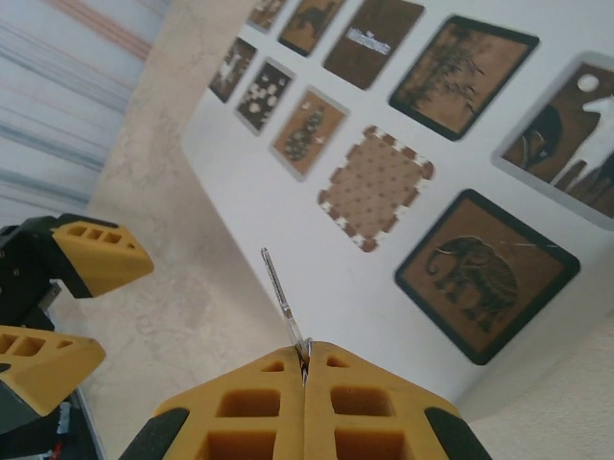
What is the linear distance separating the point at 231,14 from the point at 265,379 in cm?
49.6

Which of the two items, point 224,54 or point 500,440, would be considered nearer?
point 500,440

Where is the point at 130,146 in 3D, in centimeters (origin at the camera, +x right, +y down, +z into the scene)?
(-26.9, -12.6, 58.1)

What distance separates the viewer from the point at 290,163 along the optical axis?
0.181 meters

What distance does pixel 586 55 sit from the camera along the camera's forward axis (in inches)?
4.15

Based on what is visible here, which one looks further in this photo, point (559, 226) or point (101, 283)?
point (101, 283)

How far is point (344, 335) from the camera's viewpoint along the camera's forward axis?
0.448 ft

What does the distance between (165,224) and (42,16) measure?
1.437 ft

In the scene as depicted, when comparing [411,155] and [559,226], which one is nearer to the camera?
[559,226]

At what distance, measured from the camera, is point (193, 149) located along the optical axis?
25.3cm

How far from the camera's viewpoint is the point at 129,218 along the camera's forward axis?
0.514 meters

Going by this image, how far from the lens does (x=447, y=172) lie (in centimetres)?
12.5

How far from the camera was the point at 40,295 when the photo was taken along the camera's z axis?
25.4 cm

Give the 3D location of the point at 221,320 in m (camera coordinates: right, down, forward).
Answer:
(-0.071, 0.079, 0.322)

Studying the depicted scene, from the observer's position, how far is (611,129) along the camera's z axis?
97 mm

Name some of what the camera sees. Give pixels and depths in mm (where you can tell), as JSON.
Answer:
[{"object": "key", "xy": [280, 295]}, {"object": "box", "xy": [384, 240], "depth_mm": 135}]

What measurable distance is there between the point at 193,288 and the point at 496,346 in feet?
1.006

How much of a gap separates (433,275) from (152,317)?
1.172 ft
